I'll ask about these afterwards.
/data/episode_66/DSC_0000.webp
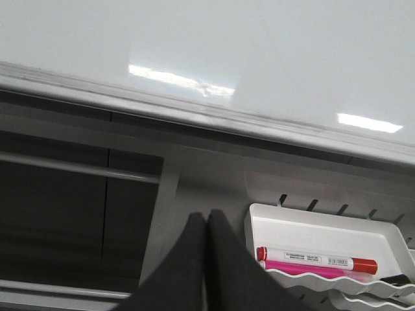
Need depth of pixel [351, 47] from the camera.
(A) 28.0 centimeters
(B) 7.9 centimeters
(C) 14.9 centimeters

(A)

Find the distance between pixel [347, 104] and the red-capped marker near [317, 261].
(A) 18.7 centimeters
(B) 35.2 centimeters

(A)

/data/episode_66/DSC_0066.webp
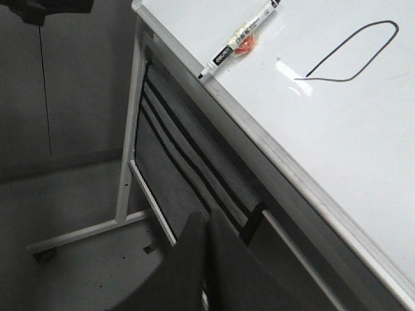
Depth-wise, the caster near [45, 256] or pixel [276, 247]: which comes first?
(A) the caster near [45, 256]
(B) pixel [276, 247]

(B)

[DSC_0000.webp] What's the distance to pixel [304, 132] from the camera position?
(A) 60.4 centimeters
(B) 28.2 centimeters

(B)

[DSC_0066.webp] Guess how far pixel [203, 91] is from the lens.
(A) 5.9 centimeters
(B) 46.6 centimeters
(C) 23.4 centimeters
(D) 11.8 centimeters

(B)

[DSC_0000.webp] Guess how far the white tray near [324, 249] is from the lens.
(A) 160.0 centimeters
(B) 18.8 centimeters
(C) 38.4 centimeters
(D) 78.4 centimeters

(C)

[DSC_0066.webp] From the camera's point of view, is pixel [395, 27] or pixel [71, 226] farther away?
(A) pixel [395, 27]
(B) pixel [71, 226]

(B)

